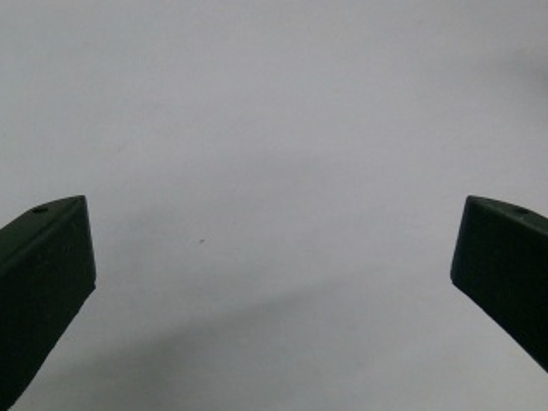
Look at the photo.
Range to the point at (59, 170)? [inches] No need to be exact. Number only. 6
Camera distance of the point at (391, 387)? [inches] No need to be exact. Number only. 6
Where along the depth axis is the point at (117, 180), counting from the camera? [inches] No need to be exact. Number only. 6
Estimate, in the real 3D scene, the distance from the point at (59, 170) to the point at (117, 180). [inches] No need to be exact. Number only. 1
